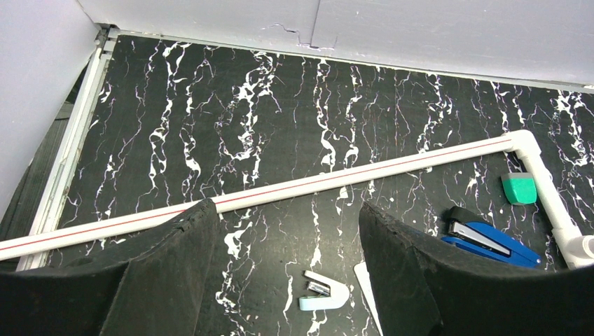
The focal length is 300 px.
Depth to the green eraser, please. 0.493 m
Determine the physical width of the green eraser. 0.048 m
